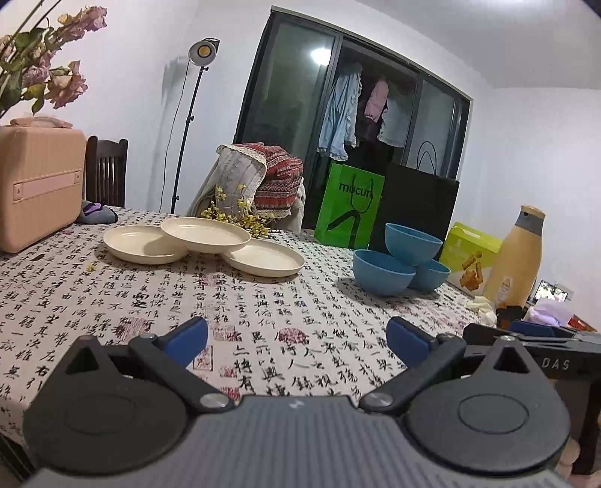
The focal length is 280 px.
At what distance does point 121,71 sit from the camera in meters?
0.877

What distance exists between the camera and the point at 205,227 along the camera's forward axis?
2.159 ft

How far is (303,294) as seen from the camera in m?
0.534

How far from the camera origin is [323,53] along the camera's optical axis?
2.077 metres

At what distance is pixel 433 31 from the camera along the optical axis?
2009 millimetres

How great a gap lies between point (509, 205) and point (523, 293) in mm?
2543

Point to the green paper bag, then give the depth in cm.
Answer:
[347, 204], 92.3 cm

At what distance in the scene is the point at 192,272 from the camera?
20.04 inches

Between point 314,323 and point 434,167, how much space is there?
2950 millimetres

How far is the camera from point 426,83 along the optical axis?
2401 mm

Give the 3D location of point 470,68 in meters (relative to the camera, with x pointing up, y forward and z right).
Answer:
(2.140, 2.323, 2.037)

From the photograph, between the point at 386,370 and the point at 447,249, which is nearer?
the point at 386,370

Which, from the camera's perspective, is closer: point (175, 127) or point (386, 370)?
point (386, 370)

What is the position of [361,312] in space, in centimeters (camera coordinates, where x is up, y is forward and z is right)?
(-11.7, 51.4, 12.0)

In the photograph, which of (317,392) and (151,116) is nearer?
(317,392)

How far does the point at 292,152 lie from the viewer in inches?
92.56

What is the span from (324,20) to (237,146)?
1.677 meters

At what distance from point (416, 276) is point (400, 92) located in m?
3.081

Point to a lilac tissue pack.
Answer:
[550, 313]
